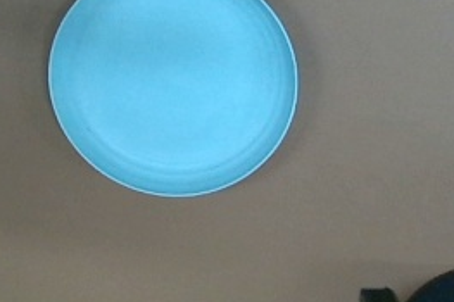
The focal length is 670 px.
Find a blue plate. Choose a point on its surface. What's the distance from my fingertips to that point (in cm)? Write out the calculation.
Where the fingertips would meet: at (165, 299), depth: about 16.4 cm
Blue plate: at (173, 66), depth: about 54.7 cm
Ahead = object depth - fingertip depth = 54.7 - 16.4 = 38.3 cm
Right of the fingertips: about -1.9 cm
Down from the fingertips: about -5.1 cm
Distance = sqrt(ahead^2 + right^2 + down^2) = sqrt(38.3^2 + (-1.9)^2 + (-5.1)^2) = 38.7 cm
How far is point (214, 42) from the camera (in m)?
0.539
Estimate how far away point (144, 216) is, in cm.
59.5
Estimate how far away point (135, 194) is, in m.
0.589
